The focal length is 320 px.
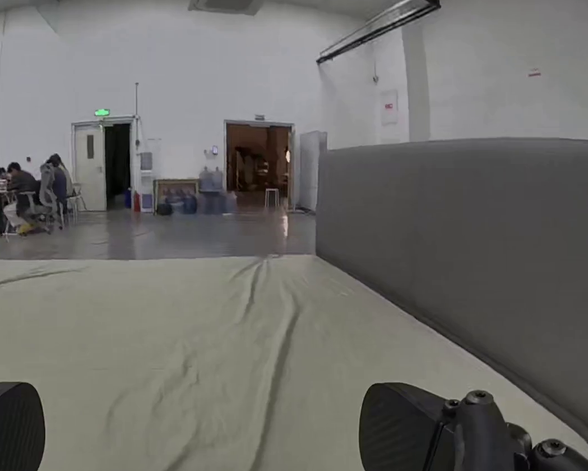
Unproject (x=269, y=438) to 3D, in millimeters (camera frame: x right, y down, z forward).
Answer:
(-19, 319, 442)

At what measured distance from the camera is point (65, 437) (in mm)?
338

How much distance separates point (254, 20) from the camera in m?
6.64

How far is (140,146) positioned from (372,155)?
641.6 centimetres

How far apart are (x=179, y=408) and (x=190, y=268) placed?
33.46 inches

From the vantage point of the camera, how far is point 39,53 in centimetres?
477.9

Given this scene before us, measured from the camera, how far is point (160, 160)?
6459mm

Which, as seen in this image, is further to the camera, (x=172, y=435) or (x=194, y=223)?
(x=194, y=223)

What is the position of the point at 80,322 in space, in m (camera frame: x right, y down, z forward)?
(-0.559, 0.242, 0.696)

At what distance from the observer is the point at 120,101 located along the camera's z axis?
5.86m

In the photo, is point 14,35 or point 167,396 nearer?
point 167,396

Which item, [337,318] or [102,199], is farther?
[102,199]

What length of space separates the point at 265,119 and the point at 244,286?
6.78 metres

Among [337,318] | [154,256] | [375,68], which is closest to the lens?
[337,318]

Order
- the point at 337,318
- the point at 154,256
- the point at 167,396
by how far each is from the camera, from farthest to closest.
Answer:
the point at 154,256, the point at 337,318, the point at 167,396

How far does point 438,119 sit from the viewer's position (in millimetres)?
7098

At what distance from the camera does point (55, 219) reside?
4.13 metres

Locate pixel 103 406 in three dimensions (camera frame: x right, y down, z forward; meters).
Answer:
(-0.314, 0.309, 0.434)

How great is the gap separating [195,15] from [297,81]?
291.8cm

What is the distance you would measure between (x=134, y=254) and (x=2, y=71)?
6281 mm

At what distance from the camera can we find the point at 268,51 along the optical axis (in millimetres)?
6924

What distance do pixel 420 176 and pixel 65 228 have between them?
5.41 m

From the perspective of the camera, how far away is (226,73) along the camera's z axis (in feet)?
21.84
